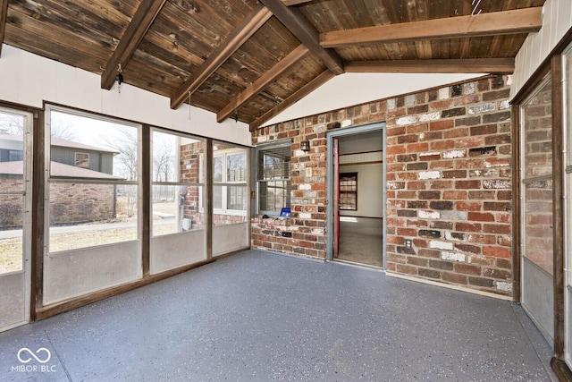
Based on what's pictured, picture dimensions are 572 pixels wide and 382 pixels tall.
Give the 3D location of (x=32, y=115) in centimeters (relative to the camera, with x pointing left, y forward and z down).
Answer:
(243, 221, -72)

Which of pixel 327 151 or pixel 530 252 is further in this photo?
pixel 327 151

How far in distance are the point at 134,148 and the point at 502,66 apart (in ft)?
14.5

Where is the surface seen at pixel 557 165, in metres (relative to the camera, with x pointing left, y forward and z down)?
(-1.94, 1.64, -0.19)

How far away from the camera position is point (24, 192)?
2.18 meters

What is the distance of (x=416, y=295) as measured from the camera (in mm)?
2674

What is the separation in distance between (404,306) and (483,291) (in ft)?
3.52

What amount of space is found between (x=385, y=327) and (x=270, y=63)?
3330mm

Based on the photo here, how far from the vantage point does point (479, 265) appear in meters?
2.70

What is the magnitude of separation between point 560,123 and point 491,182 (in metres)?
1.15

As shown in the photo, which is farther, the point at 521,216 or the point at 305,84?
the point at 305,84

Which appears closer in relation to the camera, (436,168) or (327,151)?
(436,168)

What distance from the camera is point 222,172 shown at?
433 centimetres

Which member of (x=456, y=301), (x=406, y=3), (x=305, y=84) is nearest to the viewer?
(x=406, y=3)

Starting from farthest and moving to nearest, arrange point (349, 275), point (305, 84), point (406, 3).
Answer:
point (305, 84) → point (349, 275) → point (406, 3)

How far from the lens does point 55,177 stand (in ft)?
7.87

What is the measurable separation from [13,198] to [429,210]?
175 inches

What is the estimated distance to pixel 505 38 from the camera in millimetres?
2242

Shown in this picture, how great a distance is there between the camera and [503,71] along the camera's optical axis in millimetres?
2498

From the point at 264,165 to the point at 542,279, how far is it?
4083 mm

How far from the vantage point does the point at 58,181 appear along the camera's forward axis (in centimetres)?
240

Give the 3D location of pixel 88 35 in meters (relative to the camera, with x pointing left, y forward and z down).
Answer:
(1.87, 2.19, -1.48)

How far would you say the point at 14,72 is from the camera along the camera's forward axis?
2.10 meters
